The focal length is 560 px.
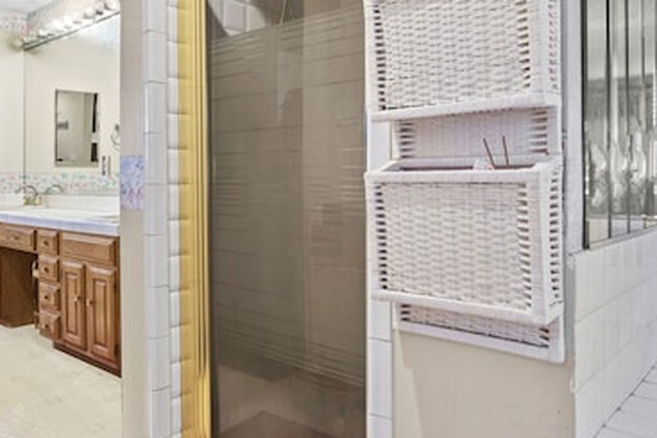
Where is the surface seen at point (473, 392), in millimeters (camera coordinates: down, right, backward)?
(339, 279, -1178)

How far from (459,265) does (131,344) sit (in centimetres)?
135

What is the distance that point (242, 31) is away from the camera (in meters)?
1.82

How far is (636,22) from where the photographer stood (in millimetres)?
1383

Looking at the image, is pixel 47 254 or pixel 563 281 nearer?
pixel 563 281

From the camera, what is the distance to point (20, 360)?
3.32 m

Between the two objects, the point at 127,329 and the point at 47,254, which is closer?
the point at 127,329

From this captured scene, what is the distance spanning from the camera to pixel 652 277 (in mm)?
1487

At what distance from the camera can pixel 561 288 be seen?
104 cm

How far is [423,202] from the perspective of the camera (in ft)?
3.71

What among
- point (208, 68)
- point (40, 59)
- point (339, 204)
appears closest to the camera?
point (339, 204)

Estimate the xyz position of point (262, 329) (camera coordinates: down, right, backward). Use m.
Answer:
(0.36, -0.22, -1.85)

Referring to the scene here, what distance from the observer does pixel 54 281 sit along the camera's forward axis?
11.4 ft

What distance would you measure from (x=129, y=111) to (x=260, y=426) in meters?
1.16

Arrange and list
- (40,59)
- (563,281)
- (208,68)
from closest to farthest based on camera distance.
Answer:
(563,281) → (208,68) → (40,59)

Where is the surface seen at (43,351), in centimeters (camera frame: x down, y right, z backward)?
(85, -184, -350)

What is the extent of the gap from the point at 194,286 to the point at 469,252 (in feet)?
3.85

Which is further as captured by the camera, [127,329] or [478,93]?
[127,329]

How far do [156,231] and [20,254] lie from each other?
2901mm

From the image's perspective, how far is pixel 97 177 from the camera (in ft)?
14.2

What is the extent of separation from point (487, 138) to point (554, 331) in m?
0.37

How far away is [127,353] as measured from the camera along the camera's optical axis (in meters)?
2.01

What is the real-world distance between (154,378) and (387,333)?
98cm
